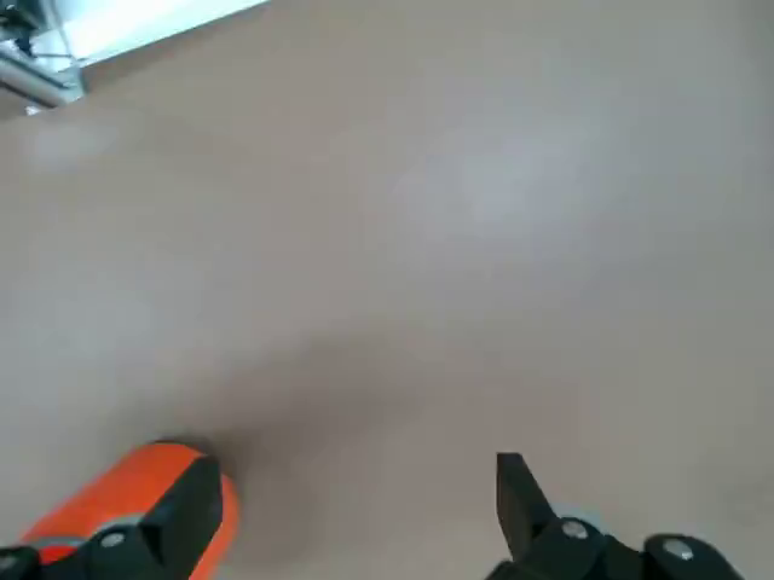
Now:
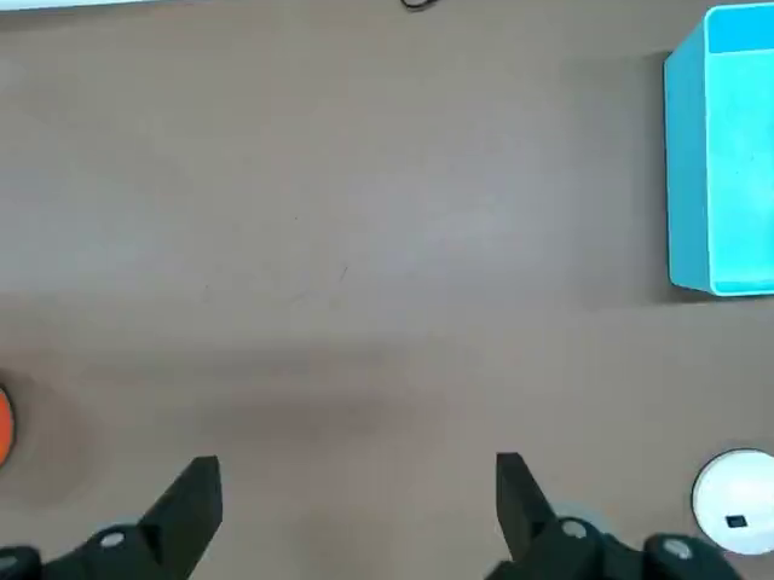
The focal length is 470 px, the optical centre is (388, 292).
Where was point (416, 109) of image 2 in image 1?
[562, 55]
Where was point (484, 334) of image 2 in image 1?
[685, 272]
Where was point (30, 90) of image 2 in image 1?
[146, 139]
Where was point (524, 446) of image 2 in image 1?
[751, 375]
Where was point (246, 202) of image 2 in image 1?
[406, 199]
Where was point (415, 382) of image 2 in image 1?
[625, 339]
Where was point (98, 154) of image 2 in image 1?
[234, 188]
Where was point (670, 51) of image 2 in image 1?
out of view
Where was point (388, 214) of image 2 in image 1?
[559, 173]
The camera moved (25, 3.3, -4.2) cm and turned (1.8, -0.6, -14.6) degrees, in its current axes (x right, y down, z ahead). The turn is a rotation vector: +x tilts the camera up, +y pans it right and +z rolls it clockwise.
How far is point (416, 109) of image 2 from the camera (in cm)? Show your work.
Same point in image 1: (562, 55)
Lens distortion: small
Without the rotation = (562, 55) rotated by (-1.8, 0.6, 14.6) degrees = (617, 123)
Shift in x = 617 - 416 = 201 px
Pixels from centre = 617 - 388 = 229 px
Depth = (focal length · move right - pixels from centre · move ahead) / shift = (470 · 25 - 229 · (-4.2)) / 201 = (11750 - (-961.8)) / 201 = 12711.8 / 201 = 63.2 cm
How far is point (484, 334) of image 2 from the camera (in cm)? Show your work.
Same point in image 1: (685, 272)
Lens distortion: small
Without the rotation = (685, 272) rotated by (-1.8, 0.6, 14.6) degrees = (686, 363)
Shift in x = 686 - 484 = 202 px
Pixels from centre = 686 - 388 = 298 px
Depth = (focal length · move right - pixels from centre · move ahead) / shift = (470 · 25 - 298 · (-4.2)) / 202 = (11750 - (-1251.6)) / 202 = 13001.6 / 202 = 64.4 cm
